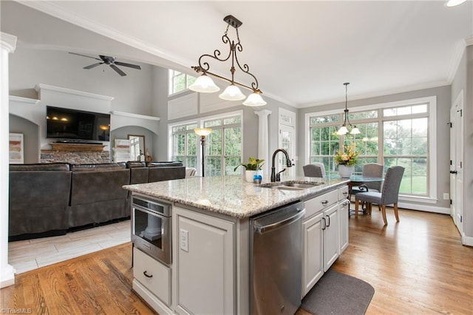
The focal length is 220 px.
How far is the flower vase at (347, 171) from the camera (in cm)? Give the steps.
Opposite edges: (338, 170), (354, 170)
Real size ≈ 30.0 cm
Size in the image = 354 − 338 = 16 px
Depth = focal length × real size ÷ size in the image = 220 × 30.0 ÷ 16 = 412.5 cm
